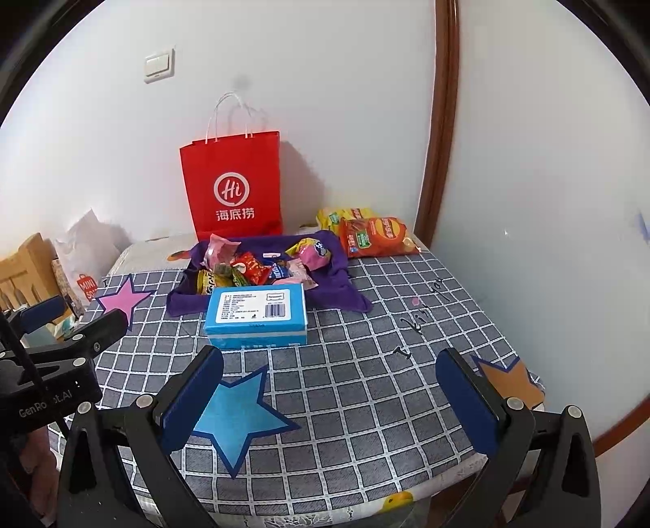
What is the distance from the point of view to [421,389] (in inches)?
12.53

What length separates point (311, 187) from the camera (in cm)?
68.5

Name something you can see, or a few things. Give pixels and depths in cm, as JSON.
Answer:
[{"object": "purple cloth", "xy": [345, 293], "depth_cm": 44.5}, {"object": "orange chip bag", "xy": [375, 238], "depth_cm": 58.4}, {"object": "red paper bag", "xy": [233, 190], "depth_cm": 52.0}, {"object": "blue box", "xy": [256, 314], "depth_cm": 35.6}, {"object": "yellow bag", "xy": [336, 215], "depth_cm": 65.1}]

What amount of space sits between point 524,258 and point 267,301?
1.827 feet

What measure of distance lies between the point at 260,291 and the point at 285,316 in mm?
69

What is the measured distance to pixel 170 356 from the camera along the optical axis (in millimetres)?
337

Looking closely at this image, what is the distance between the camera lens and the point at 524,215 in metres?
0.430

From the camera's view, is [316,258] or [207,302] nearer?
[207,302]

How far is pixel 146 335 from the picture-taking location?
359 mm

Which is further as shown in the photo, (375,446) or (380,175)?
(380,175)

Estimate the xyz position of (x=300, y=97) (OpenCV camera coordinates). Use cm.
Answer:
(-7.5, -46.0, 52.1)

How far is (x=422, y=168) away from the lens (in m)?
0.721

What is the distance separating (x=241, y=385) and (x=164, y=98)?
2.281ft

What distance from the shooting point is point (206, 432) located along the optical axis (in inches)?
9.76

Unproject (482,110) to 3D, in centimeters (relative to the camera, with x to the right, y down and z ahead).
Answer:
(40.2, -43.6, 45.8)

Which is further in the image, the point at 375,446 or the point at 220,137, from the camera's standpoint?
the point at 220,137

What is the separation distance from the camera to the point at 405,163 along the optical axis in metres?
0.699

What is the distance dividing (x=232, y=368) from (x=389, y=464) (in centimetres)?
26.0
